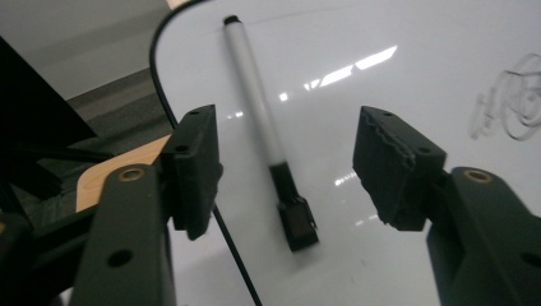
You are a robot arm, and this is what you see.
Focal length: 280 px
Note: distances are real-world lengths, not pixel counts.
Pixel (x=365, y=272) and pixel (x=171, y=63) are 15.2 cm apart.
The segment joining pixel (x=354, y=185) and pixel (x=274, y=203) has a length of 4.5 cm.
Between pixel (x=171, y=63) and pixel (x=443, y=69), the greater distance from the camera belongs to pixel (x=443, y=69).
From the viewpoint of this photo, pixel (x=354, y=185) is 15.2 cm away.
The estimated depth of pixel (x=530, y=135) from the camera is 16.7 cm.
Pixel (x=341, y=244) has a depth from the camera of 15.2 cm.
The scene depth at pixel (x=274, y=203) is 14.6 cm.
